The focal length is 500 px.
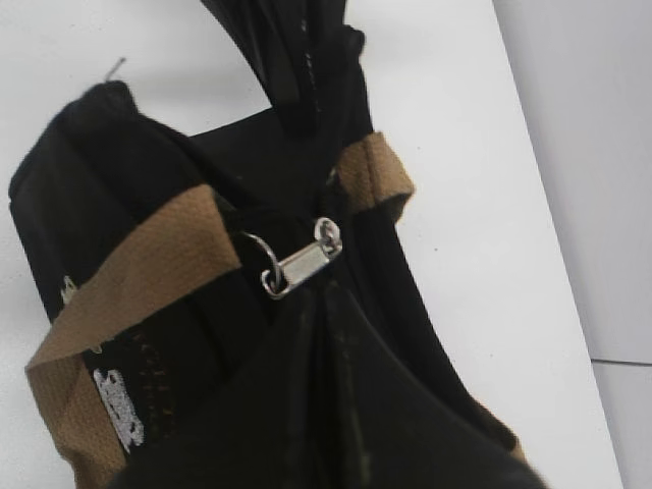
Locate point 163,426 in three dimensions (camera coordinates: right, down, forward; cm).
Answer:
(-6.6, 8.0, 20.2)

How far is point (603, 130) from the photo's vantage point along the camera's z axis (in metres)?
0.47

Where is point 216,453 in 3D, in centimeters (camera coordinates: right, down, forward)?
(-1.3, 2.7, 6.0)

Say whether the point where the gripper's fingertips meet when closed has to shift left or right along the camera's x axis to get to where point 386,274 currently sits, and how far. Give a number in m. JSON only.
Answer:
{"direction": "right", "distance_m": 0.023}

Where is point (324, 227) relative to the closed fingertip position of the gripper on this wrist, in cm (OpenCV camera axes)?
(0.0, -2.5, 4.2)

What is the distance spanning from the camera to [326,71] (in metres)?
0.20

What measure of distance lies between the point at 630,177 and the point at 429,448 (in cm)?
48.7

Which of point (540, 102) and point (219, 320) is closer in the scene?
point (219, 320)

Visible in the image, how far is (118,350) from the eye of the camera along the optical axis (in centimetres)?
21.6

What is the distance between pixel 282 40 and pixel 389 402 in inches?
6.31

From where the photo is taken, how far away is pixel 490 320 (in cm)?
43.7

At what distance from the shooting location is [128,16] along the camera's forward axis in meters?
0.34

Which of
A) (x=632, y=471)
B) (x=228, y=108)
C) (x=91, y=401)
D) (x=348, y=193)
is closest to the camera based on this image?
(x=348, y=193)

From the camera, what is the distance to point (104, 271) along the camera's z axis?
0.585 feet

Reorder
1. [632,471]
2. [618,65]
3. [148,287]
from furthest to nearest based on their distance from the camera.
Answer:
[632,471] → [618,65] → [148,287]

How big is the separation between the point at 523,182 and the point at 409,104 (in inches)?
5.65

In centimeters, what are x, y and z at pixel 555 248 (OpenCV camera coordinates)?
(22.4, 2.1, 49.4)

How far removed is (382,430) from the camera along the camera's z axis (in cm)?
6.7

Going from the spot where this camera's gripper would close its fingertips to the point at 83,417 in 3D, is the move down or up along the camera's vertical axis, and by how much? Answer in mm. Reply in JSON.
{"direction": "down", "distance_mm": 64}

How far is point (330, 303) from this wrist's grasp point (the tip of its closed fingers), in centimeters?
1.5

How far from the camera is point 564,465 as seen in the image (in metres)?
0.45

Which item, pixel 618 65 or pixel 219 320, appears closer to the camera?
pixel 219 320

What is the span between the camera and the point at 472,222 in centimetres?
44.9

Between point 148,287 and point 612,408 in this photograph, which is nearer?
point 148,287

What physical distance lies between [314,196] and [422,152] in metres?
0.28

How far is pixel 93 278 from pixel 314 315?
0.12 metres

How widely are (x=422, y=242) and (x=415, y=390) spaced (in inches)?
13.62
